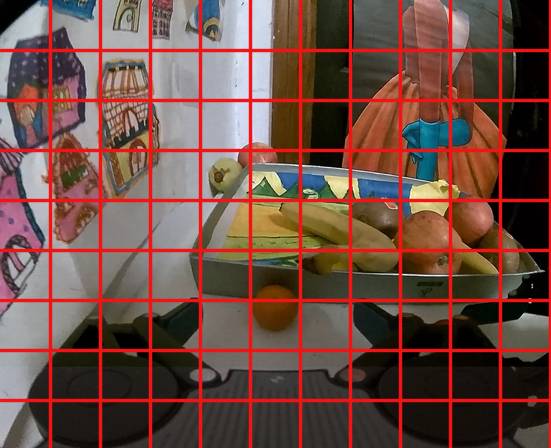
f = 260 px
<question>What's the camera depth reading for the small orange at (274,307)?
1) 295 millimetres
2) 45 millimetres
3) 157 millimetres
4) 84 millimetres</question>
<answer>3)</answer>
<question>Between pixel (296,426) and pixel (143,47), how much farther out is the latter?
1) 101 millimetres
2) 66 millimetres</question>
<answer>1)</answer>
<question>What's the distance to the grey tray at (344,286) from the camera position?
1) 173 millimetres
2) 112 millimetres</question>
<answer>1)</answer>
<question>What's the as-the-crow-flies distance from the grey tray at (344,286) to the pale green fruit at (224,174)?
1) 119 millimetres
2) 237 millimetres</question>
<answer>2)</answer>
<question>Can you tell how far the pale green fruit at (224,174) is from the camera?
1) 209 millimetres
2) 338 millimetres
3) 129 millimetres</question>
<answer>2)</answer>
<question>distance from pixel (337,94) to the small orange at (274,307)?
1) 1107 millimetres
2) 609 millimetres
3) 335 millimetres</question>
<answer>2)</answer>
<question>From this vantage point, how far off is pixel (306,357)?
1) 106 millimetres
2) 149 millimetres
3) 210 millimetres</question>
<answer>2)</answer>
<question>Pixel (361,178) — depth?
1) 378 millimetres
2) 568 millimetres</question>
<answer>1)</answer>
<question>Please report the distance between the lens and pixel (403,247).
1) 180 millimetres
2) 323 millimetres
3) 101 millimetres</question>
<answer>1)</answer>
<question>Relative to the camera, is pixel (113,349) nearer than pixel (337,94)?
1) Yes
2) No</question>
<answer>1)</answer>
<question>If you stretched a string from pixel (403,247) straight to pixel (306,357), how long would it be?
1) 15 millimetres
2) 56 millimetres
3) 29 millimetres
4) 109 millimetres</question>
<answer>4)</answer>
